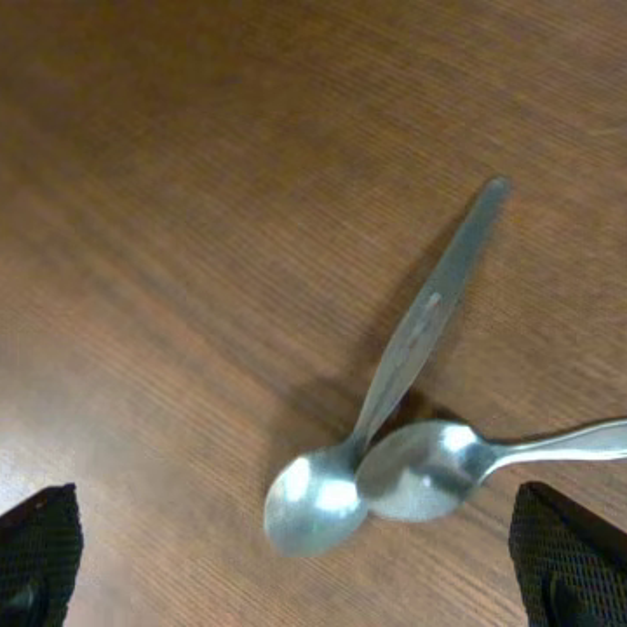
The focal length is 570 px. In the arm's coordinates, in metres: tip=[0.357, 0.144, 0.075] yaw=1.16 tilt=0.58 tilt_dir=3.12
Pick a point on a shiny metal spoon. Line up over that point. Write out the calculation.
Shiny metal spoon: pixel (427, 467)
Where the gripper would land: (359, 444)
Gap right in the picture ~ 0.021 m
Gap up in the picture ~ -0.005 m
Picture right, in the arm's axes = (cos(yaw), sin(yaw)) = (cos(1.16), sin(1.16)) = (0.399, 0.917)
Picture up, in the arm's axes = (-sin(yaw), cos(yaw)) = (-0.917, 0.399)
Move = gap right * picture right + gap up * picture up = 0.021 * (0.399, 0.917) + (-0.005) * (-0.917, 0.399) = (0.013, 0.017) m
Goal = tip + move = (0.357, 0.144) + (0.013, 0.017) = (0.370, 0.161) m
Length of the move = sqrt(0.013**2 + 0.017**2) = 0.021 m
Lined up to begin with (within 0.02 m)? 0.021 >= 0.02, so no
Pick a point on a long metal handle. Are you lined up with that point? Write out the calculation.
Long metal handle: pixel (415, 337)
Where the gripper would land: (359, 444)
Gap right in the picture ~ 0.017 m
Gap up in the picture ~ 0.034 m
Picture right, in the arm's axes = (cos(yaw), sin(yaw)) = (cos(1.16), sin(1.16)) = (0.399, 0.917)
Picture up, in the arm's axes = (-sin(yaw), cos(yaw)) = (-0.917, 0.399)
Move = gap right * picture right + gap up * picture up = 0.017 * (0.399, 0.917) + 0.034 * (-0.917, 0.399) = (-0.024, 0.029) m
Goal = tip + move = (0.357, 0.144) + (-0.024, 0.029) = (0.333, 0.173) m
Length of the move = sqrt((-0.024)**2 + 0.029**2) = 0.038 m
Lined up (within 0.02 m)? 0.038 >= 0.02, so no
